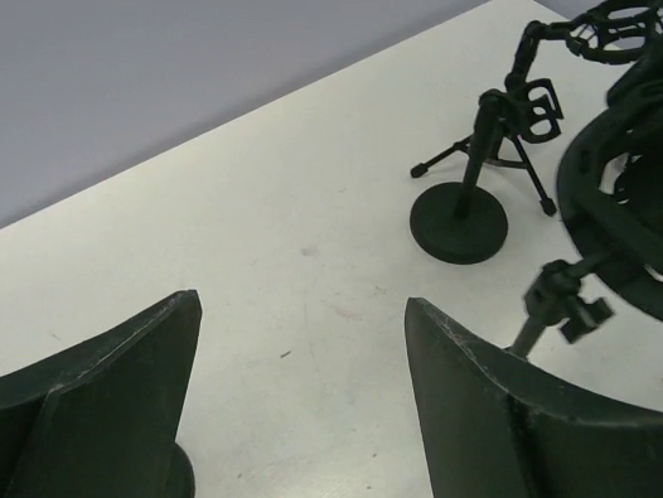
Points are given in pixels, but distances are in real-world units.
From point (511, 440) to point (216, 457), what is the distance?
0.449 meters

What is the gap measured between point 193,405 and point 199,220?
23.5 centimetres

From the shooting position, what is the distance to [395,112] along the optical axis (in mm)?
722

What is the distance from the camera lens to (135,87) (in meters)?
0.606

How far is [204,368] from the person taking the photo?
510 mm

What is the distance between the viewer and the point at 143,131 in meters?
0.657

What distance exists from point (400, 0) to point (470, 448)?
81.3 cm

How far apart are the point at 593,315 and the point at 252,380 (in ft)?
1.125

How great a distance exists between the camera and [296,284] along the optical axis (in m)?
0.564

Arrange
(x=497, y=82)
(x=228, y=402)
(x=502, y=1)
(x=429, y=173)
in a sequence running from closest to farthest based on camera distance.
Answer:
(x=228, y=402) → (x=429, y=173) → (x=497, y=82) → (x=502, y=1)

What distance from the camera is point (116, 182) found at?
65.8cm

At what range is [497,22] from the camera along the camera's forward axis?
84.5 centimetres

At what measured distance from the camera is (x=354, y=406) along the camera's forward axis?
486mm

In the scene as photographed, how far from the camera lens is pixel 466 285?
0.559 metres

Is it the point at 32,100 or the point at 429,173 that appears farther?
the point at 429,173

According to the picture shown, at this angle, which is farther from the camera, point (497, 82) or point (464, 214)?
point (497, 82)

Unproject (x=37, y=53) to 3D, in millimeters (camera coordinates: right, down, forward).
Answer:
(-312, -207, 511)

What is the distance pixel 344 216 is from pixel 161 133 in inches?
11.17

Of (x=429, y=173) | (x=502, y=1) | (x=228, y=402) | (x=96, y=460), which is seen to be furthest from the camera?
(x=502, y=1)

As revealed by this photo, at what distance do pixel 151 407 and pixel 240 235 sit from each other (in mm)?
504

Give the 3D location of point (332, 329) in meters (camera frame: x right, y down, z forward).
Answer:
(0.000, 0.087, 0.533)

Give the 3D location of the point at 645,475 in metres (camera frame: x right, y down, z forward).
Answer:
(0.029, 0.021, 0.045)

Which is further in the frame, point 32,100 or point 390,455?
point 32,100
